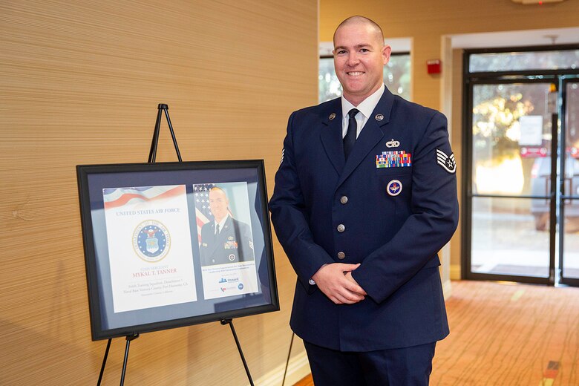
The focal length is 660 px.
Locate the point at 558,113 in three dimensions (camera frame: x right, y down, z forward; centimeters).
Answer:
(284, -83, 699)

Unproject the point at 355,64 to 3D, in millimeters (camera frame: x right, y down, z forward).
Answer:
(209, -408, 2107)

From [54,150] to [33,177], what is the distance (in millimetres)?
134

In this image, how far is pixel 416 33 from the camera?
637 centimetres

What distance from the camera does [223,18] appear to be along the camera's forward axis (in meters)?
3.33

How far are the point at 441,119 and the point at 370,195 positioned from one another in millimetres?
340

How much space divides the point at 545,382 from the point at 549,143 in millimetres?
3540

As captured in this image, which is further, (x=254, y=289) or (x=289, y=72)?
(x=289, y=72)

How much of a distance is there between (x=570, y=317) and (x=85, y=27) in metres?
4.97

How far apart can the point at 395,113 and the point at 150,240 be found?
0.91m

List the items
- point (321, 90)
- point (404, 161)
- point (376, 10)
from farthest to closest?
point (321, 90), point (376, 10), point (404, 161)

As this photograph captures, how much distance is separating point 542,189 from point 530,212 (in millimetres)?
283

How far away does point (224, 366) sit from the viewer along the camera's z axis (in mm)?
3412

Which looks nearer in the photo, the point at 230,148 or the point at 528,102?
the point at 230,148

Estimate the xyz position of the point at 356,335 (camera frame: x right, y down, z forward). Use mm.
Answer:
(214, 453, 2111)

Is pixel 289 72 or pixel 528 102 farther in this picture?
pixel 528 102

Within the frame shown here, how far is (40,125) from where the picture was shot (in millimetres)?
2289

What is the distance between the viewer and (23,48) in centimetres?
222

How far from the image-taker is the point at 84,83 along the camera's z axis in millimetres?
2482

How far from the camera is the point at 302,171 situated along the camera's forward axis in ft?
7.46

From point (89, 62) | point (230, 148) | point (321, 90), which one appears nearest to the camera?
point (89, 62)

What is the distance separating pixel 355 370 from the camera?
2.23 meters

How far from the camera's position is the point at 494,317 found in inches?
232
